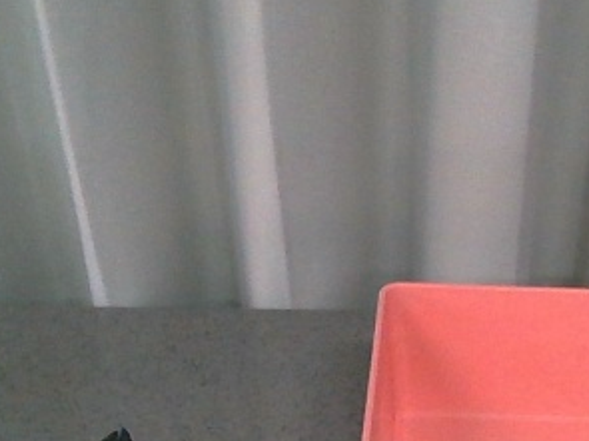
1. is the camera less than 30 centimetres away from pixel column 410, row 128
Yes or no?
No
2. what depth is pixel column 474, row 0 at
The camera is 56.1 centimetres from pixel column 474, row 0.
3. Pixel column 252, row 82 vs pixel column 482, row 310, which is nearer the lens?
It looks like pixel column 482, row 310 is nearer.
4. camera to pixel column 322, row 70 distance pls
60.9 centimetres or so.
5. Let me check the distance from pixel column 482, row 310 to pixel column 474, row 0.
I get 22.0 centimetres.
